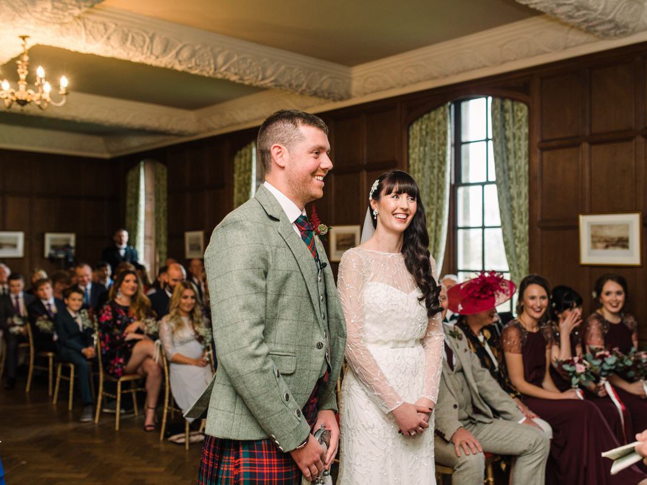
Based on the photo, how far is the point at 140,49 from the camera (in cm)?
615

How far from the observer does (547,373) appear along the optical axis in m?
4.29

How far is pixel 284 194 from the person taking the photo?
186 centimetres

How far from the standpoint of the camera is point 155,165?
11.7 meters

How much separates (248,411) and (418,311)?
1262 mm

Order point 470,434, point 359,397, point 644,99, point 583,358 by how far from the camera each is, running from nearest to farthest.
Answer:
point 359,397 → point 470,434 → point 583,358 → point 644,99

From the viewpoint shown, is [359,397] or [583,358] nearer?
[359,397]

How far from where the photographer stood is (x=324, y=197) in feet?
28.0

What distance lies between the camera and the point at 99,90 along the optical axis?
910cm

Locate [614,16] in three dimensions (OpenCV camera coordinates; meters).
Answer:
(2.52, -1.96, 4.98)

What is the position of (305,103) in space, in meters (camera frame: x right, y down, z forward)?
(-0.26, -2.06, 8.64)

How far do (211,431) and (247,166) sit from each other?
813cm

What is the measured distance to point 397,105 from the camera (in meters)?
7.49

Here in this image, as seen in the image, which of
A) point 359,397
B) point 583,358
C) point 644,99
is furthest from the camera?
point 644,99

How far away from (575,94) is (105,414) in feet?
19.8

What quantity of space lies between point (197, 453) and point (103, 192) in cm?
901

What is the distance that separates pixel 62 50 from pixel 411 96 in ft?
13.9

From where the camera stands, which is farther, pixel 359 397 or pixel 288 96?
pixel 288 96

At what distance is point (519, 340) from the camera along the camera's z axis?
408 centimetres

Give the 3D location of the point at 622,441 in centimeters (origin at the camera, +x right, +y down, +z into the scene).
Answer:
(214, 142, 411)

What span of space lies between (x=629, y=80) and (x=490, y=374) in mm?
3442

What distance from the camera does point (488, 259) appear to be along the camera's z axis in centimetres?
686
